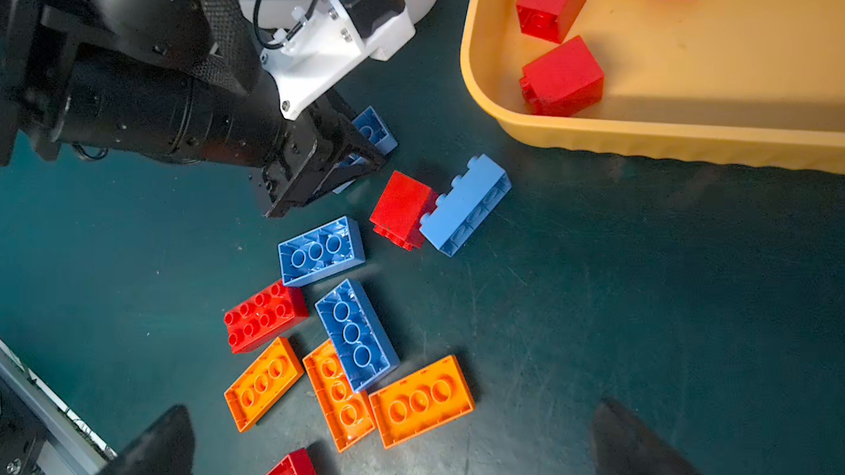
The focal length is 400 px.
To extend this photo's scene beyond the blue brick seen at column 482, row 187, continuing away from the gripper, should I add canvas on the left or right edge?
Right
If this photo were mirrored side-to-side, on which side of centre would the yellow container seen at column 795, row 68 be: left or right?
Left
